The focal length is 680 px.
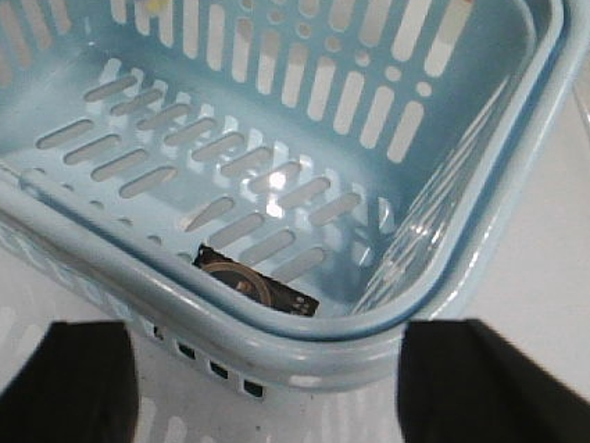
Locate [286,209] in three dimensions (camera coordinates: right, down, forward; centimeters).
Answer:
(-0.5, -0.8, 42.6)

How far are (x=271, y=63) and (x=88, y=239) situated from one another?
0.787ft

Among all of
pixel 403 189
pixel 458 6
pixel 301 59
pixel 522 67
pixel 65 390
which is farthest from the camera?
pixel 403 189

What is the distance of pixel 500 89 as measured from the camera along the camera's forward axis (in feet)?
1.004

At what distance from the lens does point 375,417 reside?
38.0 centimetres

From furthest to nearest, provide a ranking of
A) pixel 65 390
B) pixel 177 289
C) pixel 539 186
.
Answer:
pixel 539 186, pixel 177 289, pixel 65 390

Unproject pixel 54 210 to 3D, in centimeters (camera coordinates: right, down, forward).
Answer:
(-7.5, -0.3, 20.9)

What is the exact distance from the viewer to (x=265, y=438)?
1.203ft

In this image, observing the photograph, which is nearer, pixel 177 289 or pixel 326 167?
pixel 177 289

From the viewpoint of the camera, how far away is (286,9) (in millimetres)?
376

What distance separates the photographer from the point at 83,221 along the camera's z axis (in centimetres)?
21.2

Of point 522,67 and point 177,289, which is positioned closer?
point 177,289

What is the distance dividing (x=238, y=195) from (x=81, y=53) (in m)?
0.155

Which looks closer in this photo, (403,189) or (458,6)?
(458,6)

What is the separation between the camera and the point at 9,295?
0.385m

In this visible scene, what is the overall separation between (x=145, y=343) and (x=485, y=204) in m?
0.223

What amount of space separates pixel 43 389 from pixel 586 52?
250mm

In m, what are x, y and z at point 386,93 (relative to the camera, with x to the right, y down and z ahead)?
(0.053, -0.074, 0.398)

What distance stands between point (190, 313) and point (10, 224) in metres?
0.070

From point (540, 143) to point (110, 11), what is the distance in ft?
1.039

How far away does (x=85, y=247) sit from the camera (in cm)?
20.4

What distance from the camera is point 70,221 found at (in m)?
0.207

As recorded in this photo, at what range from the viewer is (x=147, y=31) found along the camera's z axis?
1.477 ft
